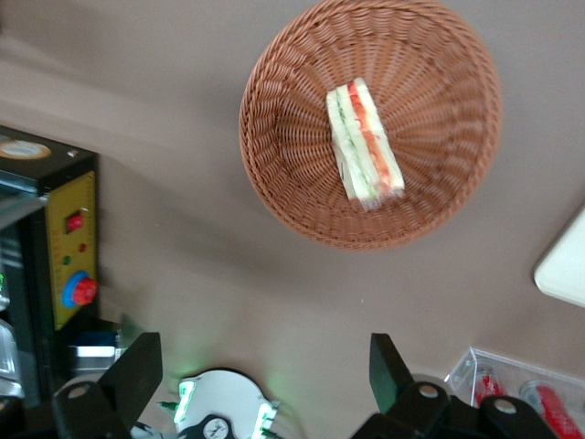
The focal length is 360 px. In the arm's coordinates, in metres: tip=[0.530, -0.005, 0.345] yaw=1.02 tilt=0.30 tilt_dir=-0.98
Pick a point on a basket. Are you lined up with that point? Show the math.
Basket: at (274, 175)
Going straight down, the gripper lands at: (315, 157)
Gap right in the picture ~ -0.052 m
Gap up in the picture ~ -0.021 m
Picture right, in the arm's axes = (cos(yaw), sin(yaw)) = (cos(1.02), sin(1.02)) = (0.523, 0.852)
Picture up, in the arm's axes = (-sin(yaw), cos(yaw)) = (-0.852, 0.523)
Move = gap right * picture right + gap up * picture up = -0.052 * (0.523, 0.852) + (-0.021) * (-0.852, 0.523) = (-0.009, -0.055) m
Goal = tip + move = (0.530, -0.005) + (-0.009, -0.055) = (0.521, -0.060) m
Distance to move = sqrt((-0.009)**2 + (-0.055)**2) = 0.056 m
Lined up (within 0.02 m)? 0.056 >= 0.02, so no
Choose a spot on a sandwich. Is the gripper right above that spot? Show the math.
Sandwich: at (365, 143)
Going straight down, the gripper lands at: (315, 157)
Gap right in the picture ~ 0.057 m
Gap up in the picture ~ 0.035 m
Picture right, in the arm's axes = (cos(yaw), sin(yaw)) = (cos(1.02), sin(1.02)) = (0.523, 0.852)
Picture up, in the arm's axes = (-sin(yaw), cos(yaw)) = (-0.852, 0.523)
Move = gap right * picture right + gap up * picture up = 0.057 * (0.523, 0.852) + 0.035 * (-0.852, 0.523) = (0.000, 0.067) m
Goal = tip + move = (0.530, -0.005) + (0.000, 0.067) = (0.530, 0.062) m
Distance to move = sqrt(0.000**2 + 0.067**2) = 0.067 m
Lined up (within 0.02 m)? 0.067 >= 0.02, so no
